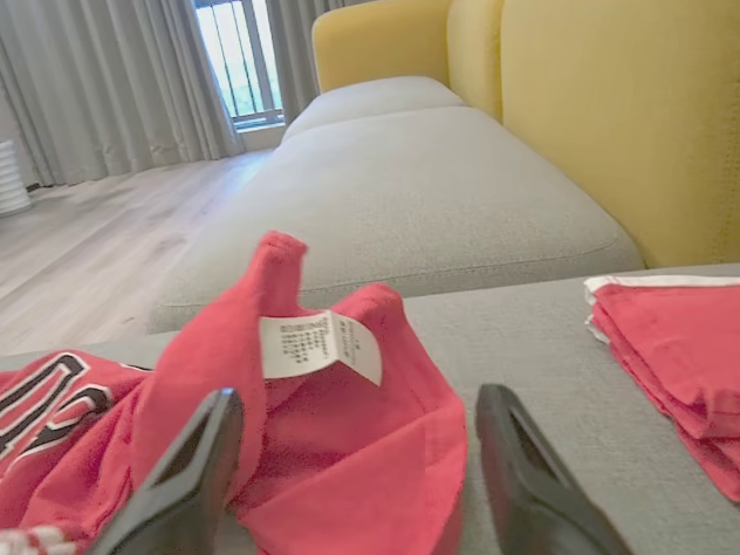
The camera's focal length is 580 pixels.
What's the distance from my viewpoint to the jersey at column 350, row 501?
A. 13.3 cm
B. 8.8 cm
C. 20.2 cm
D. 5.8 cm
C
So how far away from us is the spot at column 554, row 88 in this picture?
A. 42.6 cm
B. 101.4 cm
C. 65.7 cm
B
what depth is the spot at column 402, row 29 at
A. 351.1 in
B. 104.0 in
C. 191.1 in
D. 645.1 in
B
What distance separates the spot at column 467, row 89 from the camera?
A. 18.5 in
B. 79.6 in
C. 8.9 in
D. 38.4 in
B
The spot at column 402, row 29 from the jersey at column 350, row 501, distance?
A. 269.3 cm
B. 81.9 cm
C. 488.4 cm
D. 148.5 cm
A
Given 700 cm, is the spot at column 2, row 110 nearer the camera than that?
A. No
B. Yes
B
